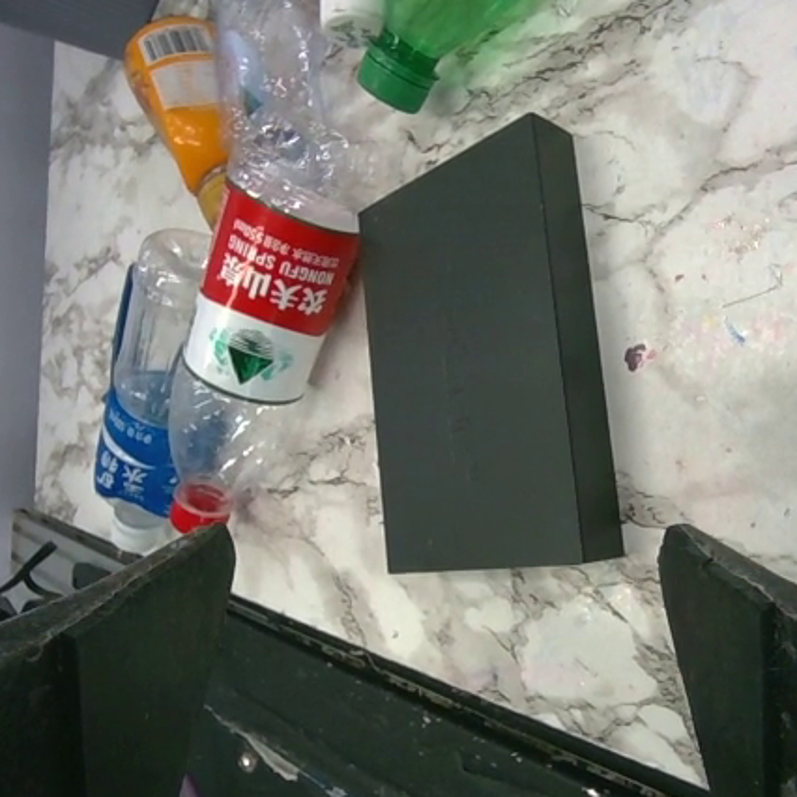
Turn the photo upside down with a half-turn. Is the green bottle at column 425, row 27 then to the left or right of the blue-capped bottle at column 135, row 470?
left

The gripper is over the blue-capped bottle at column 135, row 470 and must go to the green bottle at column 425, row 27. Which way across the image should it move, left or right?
right

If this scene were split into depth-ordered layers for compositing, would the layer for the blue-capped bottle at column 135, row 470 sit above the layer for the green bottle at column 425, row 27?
no

